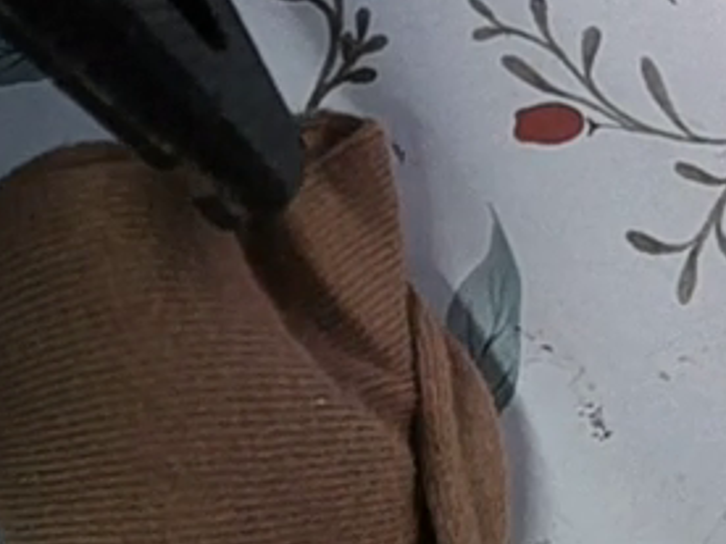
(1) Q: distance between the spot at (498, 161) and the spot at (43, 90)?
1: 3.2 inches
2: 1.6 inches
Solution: 1: 3.2 inches
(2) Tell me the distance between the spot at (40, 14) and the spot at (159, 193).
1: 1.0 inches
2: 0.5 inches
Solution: 1: 1.0 inches
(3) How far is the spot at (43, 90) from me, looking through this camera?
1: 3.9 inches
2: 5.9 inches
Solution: 2: 5.9 inches
